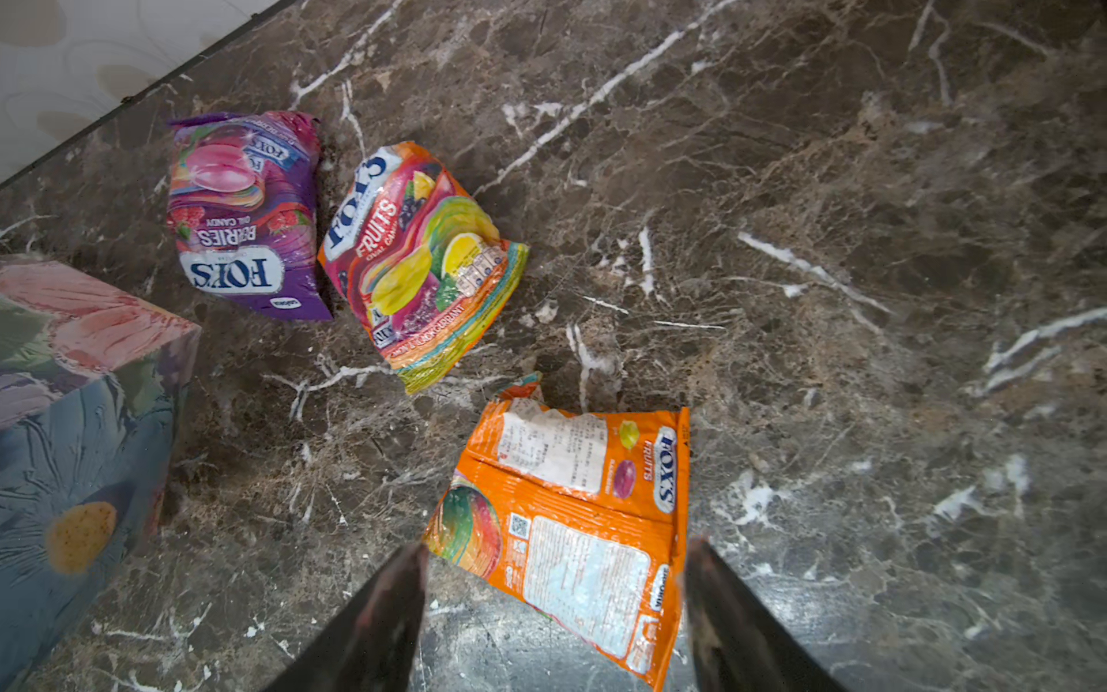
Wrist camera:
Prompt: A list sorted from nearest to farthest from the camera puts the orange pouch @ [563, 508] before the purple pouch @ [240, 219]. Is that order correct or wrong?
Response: correct

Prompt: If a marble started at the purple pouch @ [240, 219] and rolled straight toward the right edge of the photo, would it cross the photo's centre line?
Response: yes

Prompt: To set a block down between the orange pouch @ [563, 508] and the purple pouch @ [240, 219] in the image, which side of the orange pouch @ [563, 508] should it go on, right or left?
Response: left

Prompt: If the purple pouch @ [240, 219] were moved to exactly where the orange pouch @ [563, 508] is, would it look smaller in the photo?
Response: no

